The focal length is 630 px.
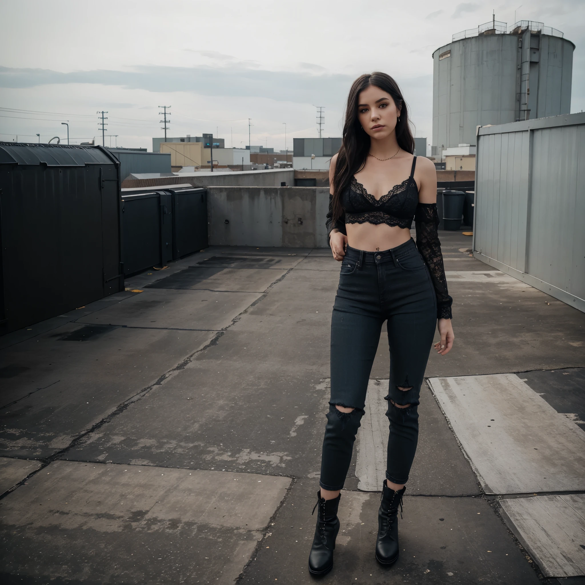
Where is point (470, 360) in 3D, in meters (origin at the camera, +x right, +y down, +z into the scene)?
(1.63, 0.63, 5.77)

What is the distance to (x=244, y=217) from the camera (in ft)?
48.5

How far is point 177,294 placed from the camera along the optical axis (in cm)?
923

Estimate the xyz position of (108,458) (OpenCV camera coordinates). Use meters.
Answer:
(-1.12, 1.01, 3.84)

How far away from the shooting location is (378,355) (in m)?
6.08

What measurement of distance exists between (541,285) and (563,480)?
612 centimetres

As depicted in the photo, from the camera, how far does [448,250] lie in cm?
1394

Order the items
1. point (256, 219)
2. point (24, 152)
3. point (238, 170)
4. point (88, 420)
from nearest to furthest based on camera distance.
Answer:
point (88, 420) → point (24, 152) → point (256, 219) → point (238, 170)

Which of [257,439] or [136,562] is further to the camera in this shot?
[257,439]

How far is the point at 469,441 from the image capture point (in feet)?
13.2

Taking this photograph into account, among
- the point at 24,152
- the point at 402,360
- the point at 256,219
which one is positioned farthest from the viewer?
the point at 256,219

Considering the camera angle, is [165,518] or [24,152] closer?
[165,518]

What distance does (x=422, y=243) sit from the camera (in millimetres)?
2736

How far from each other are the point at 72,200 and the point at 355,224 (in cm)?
624

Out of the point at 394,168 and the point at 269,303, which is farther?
the point at 269,303

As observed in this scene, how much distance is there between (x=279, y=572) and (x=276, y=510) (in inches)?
20.9

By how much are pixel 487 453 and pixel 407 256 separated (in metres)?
1.80

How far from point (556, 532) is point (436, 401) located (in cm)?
187

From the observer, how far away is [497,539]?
9.43ft

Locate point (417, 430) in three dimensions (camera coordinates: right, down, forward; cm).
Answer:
(55, 61, 278)

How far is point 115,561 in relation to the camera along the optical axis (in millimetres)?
2740

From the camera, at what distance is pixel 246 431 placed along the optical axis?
4242 millimetres

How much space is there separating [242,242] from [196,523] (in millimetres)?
12091
